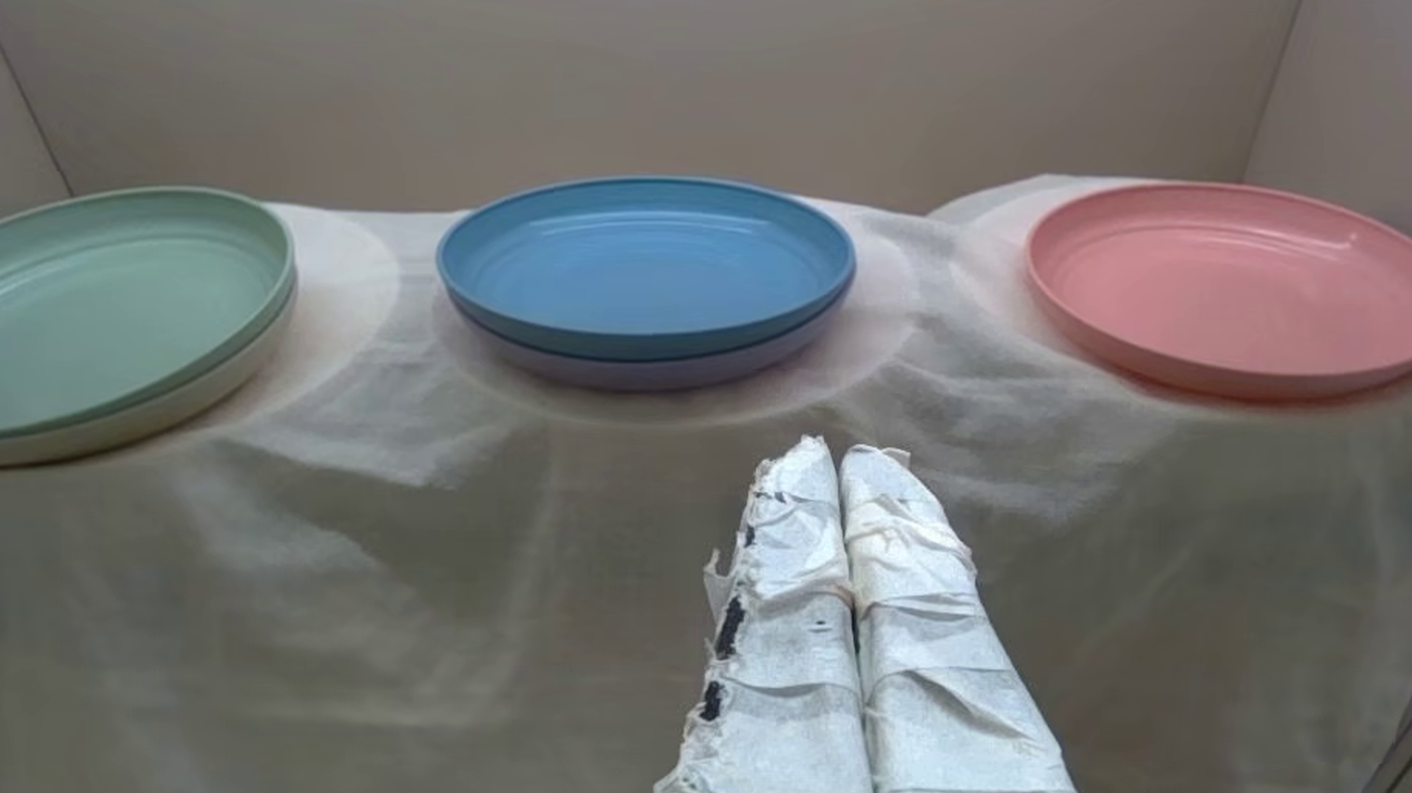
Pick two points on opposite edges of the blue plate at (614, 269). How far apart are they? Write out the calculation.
Physical size ≈ 19.2 cm
Endpoints: (439, 269), (854, 269)
Size in the image = 854 − 439 = 415 px
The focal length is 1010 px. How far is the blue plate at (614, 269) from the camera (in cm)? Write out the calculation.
Depth = focal length × physical size / size in the image = 1010 × 19.2 / 415 = 46.7 cm
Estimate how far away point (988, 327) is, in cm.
47.0
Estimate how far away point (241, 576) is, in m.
0.402
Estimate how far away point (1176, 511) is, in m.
0.429
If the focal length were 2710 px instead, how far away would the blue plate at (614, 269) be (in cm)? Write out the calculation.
Depth = focal length × physical size / size in the image = 2710 × 19.2 / 415 = 125.4 cm
